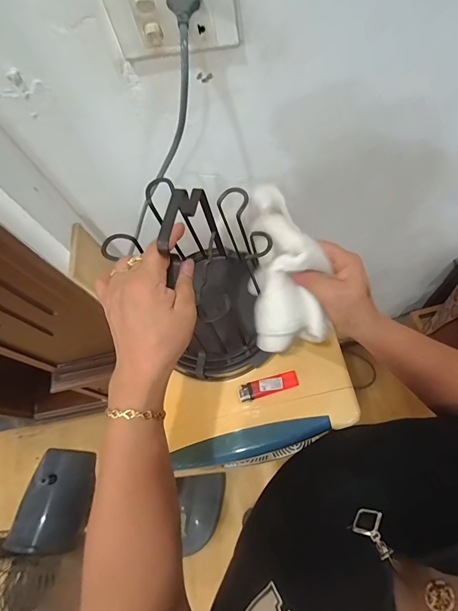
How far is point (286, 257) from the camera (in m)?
0.333
